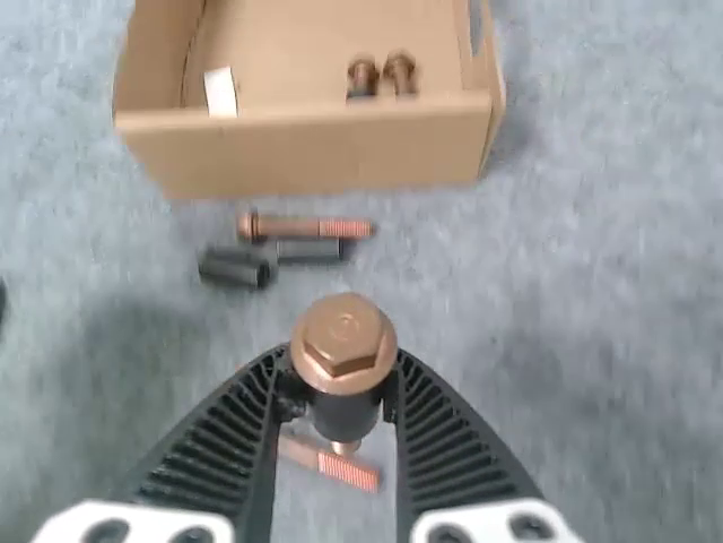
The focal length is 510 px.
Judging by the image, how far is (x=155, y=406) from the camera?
0.262 m

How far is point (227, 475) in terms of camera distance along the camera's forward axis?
0.084 m

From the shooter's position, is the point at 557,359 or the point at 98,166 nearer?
the point at 557,359

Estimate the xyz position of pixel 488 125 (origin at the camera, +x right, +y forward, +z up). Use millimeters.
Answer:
(58, 255, 73)

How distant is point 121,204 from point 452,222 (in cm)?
20.0

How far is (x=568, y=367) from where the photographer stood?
25.6cm

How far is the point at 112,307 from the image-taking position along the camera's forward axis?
285 mm

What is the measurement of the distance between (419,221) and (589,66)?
6.26 inches

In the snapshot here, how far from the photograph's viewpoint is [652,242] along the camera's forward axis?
0.280 meters

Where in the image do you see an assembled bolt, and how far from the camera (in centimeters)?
[345,337], 10.8 centimeters

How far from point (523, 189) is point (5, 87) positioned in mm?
362

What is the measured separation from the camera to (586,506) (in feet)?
0.760

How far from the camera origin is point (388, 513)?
23.6cm

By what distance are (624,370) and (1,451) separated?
315 mm

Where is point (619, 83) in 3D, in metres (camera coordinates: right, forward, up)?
(0.157, 0.326, 0.120)

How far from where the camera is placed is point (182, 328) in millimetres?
277

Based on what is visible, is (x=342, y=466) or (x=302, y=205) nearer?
(x=342, y=466)

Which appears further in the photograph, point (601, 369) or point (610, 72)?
point (610, 72)
